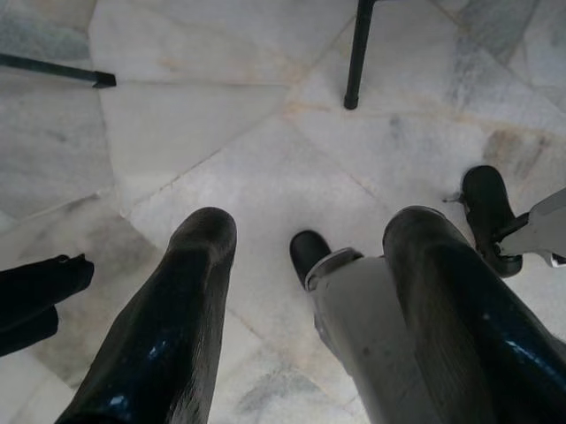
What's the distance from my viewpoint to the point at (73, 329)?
About 0.614m.
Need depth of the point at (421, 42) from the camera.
About 0.597m.
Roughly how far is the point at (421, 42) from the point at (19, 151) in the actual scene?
About 0.710m.
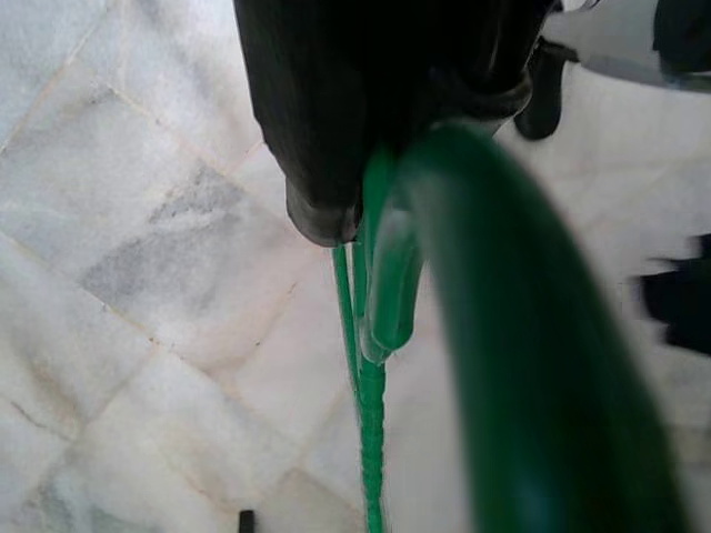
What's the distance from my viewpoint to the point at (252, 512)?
About 0.668m.
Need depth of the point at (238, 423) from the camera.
About 0.649m.
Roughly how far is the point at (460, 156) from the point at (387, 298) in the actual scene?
About 0.029m.
